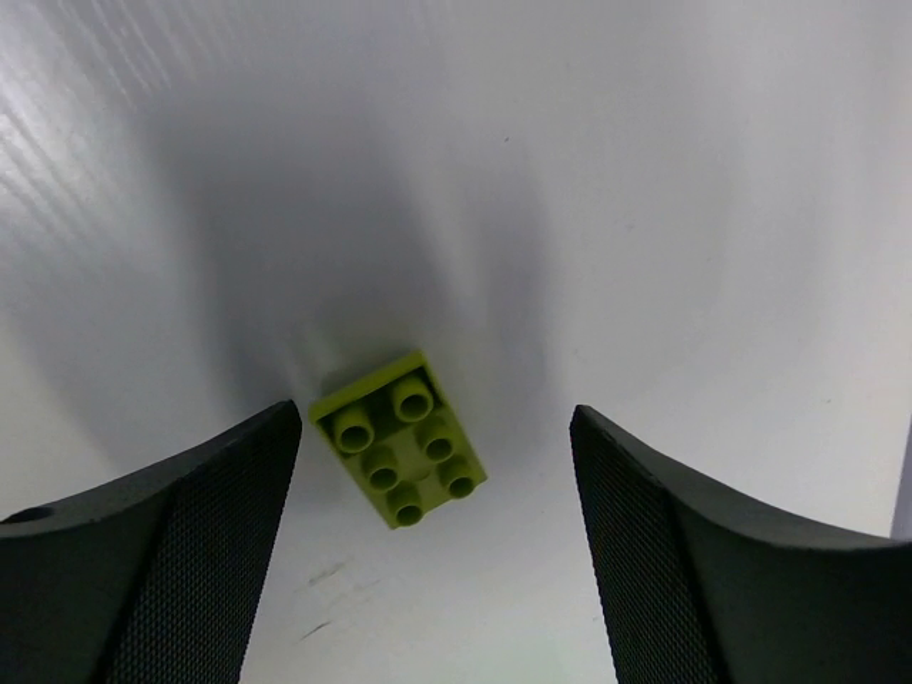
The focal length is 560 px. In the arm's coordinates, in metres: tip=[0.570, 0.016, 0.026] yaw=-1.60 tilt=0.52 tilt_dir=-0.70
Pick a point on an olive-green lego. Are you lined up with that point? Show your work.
Olive-green lego: at (391, 426)
Spot straight below the gripper: (431, 411)
Gap right in the image ≈ -0.012 m
Gap up in the image ≈ 0.005 m, ignoring height (the point only appears below the landing spot because of the viewpoint)
Image right, in the arm's axes = (cos(yaw), sin(yaw)) = (cos(-1.60), sin(-1.60)) = (-0.029, -1.000)
Image up, in the arm's axes = (-sin(yaw), cos(yaw)) = (1.000, -0.029)
Move = gap right × image right + gap up × image up = -0.012 × (-0.029, -1.000) + 0.005 × (1.000, -0.029) = (0.005, 0.012) m
New position = tip + move = (0.570, 0.016) + (0.005, 0.012) = (0.575, 0.028) m
Length of the move = √(0.005² + 0.012²) = 0.013 m
Lined up (within 0.02 m)? 0.013 < 0.02, so yes
